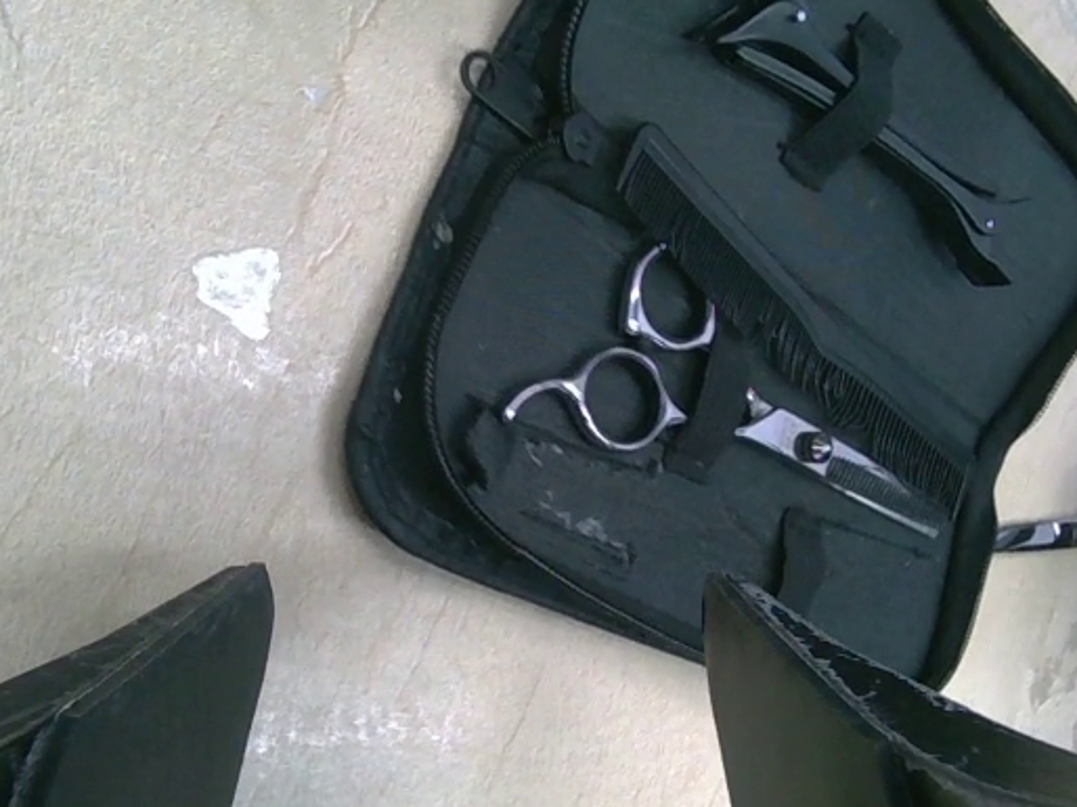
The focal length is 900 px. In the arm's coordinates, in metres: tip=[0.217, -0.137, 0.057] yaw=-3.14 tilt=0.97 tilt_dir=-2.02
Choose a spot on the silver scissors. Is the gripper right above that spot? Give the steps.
Silver scissors: at (774, 428)
Going straight down, the gripper lands at: (366, 556)
Offset right in the picture ≈ 0.111 m
Offset up in the picture ≈ 0.029 m
Picture right, in the arm's axes = (cos(yaw), sin(yaw)) = (cos(-3.14), sin(-3.14)) = (-1.000, -0.002)
Picture up, in the arm's axes = (-sin(yaw), cos(yaw)) = (0.002, -1.000)
Move = offset right × picture right + offset up × picture up = 0.111 × (-1.000, -0.002) + 0.029 × (0.002, -1.000) = (-0.111, -0.029) m
Target = tip + move = (0.217, -0.137) + (-0.111, -0.029) = (0.106, -0.166) m
Length of the move = √((-0.111)² + (-0.029)²) = 0.115 m
Lined up (within 0.02 m)? 0.115 ≥ 0.02, so no
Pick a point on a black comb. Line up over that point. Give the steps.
Black comb: at (692, 223)
Going straight down, the gripper lands at: (366, 556)
Offset right in the picture ≈ 0.076 m
Offset up in the picture ≈ 0.078 m
Picture right, in the arm's axes = (cos(yaw), sin(yaw)) = (cos(-3.14), sin(-3.14)) = (-1.000, -0.002)
Picture up, in the arm's axes = (-sin(yaw), cos(yaw)) = (0.002, -1.000)
Move = offset right × picture right + offset up × picture up = 0.076 × (-1.000, -0.002) + 0.078 × (0.002, -1.000) = (-0.076, -0.078) m
Target = tip + move = (0.217, -0.137) + (-0.076, -0.078) = (0.141, -0.215) m
Length of the move = √((-0.076)² + (-0.078)²) = 0.109 m
Lined up already (within 0.02 m)? 0.109 ≥ 0.02, so no
